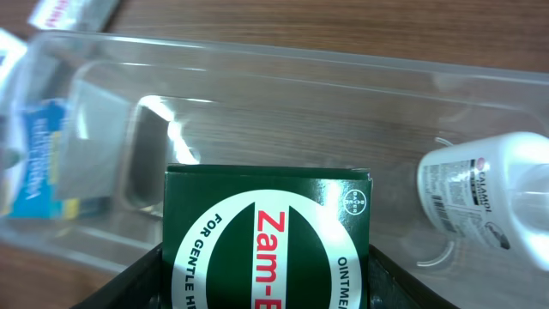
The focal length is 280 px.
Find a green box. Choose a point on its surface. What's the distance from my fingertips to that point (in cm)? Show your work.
Where the fingertips would meet: pixel (271, 256), depth ≈ 9.5 cm
Green box: pixel (268, 224), depth ≈ 7.8 cm
Ahead = object depth - fingertip depth = 7.8 - 9.5 = -1.7 cm
Right of the fingertips ≈ -0.1 cm
Down from the fingertips ≈ -1.5 cm
Distance = √(ahead² + right² + down²) = √((-1.7)² + (-0.1)² + (-1.5)²) = 2.3 cm
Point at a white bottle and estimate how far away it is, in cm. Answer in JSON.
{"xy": [483, 177], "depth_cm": 13.5}
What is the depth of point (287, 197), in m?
0.078
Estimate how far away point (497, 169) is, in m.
0.127
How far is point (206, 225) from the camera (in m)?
0.078
